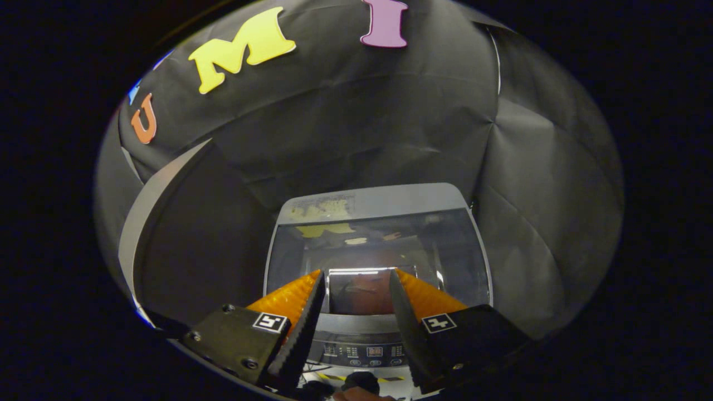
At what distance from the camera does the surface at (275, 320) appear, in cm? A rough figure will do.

roughly 6 cm

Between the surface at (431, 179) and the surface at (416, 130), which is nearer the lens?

the surface at (416, 130)

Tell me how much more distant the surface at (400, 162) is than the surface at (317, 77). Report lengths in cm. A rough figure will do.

roughly 28 cm

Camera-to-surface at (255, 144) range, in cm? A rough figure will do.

roughly 53 cm

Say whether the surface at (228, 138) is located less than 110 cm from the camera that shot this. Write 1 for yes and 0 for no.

1

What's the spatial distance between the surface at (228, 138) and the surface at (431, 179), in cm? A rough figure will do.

roughly 82 cm

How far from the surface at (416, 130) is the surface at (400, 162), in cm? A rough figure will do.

roughly 16 cm

